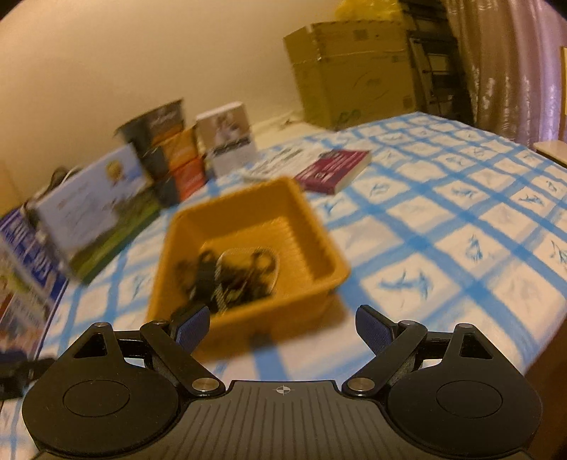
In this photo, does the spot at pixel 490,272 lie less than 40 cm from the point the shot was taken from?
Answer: Yes
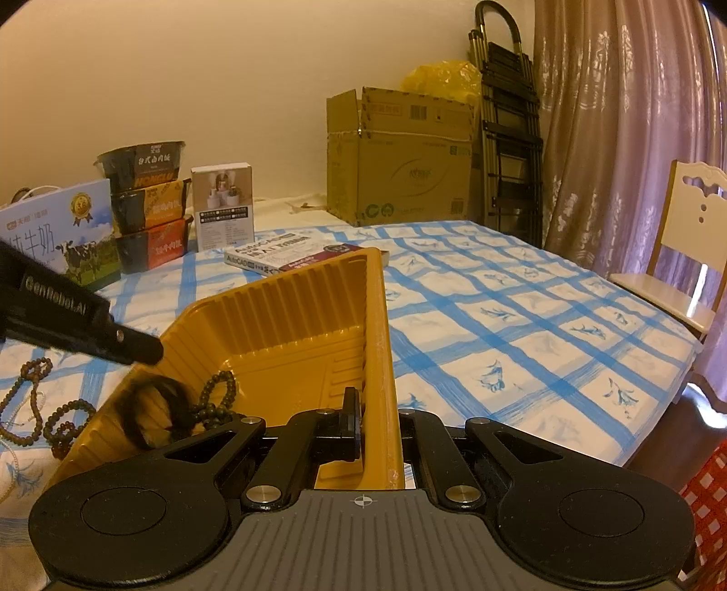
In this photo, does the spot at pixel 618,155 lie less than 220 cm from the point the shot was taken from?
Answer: Yes
